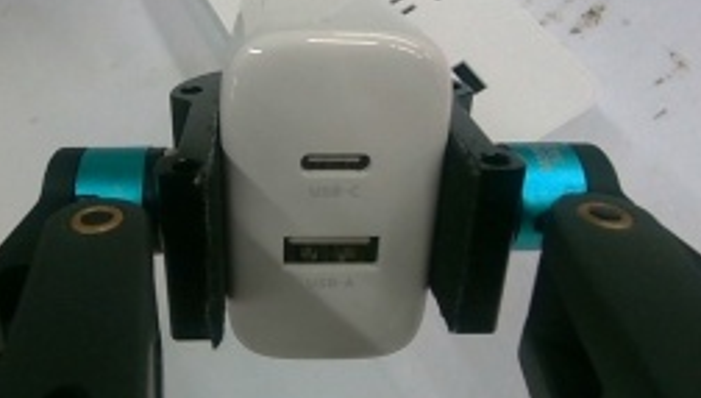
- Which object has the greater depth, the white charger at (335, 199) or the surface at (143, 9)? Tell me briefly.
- the surface at (143, 9)
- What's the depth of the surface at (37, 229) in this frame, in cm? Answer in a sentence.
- The camera is 7.5 cm from the surface at (37, 229).
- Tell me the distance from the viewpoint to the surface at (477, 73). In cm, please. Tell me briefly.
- Looks like 19.5 cm.
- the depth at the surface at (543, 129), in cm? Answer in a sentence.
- The surface at (543, 129) sits about 18.6 cm away.
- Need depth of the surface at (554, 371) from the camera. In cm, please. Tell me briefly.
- Roughly 7.7 cm.
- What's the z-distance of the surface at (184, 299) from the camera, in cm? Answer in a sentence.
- That's 8.4 cm.
